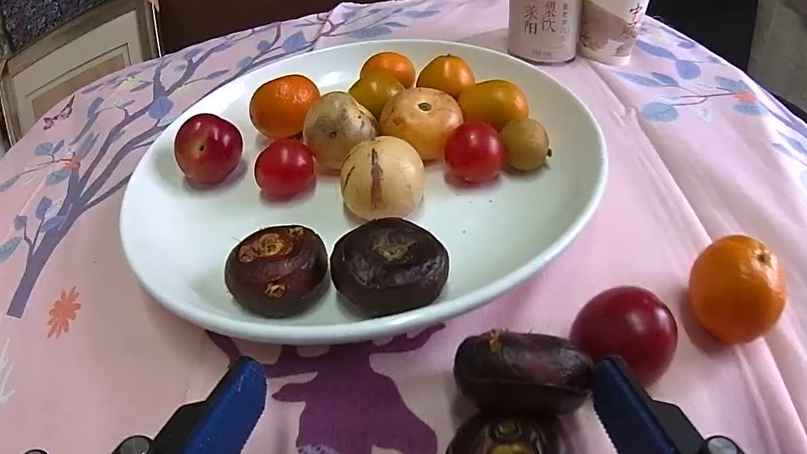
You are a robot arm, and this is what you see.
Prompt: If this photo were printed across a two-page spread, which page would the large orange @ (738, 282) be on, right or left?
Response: Right.

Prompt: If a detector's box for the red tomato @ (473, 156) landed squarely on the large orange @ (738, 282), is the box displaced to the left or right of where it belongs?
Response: Right.

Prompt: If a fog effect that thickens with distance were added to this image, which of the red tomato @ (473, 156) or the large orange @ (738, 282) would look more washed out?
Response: The red tomato.

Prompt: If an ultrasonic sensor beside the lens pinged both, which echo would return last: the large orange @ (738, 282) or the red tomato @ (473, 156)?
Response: The red tomato.

